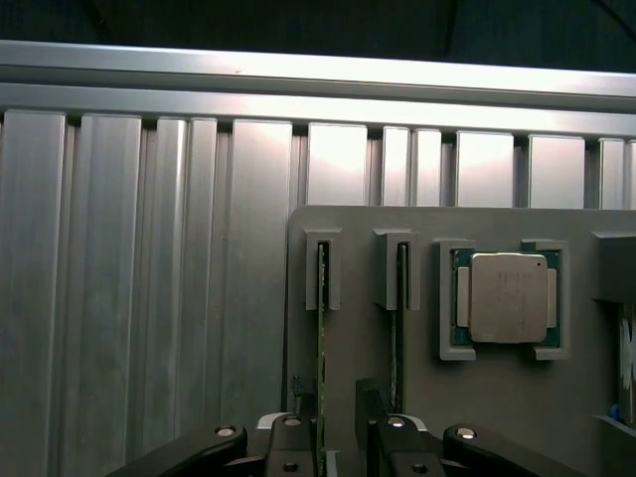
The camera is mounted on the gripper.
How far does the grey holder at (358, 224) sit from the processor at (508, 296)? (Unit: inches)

I get 3 inches.

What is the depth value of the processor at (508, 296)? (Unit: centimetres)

Somewhere near 19 centimetres.

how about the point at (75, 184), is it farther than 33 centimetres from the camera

no

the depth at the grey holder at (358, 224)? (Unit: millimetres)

200 millimetres, roughly.

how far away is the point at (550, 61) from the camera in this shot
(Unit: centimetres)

Somewhere near 111 centimetres.

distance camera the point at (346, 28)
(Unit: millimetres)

The depth is 1076 millimetres.

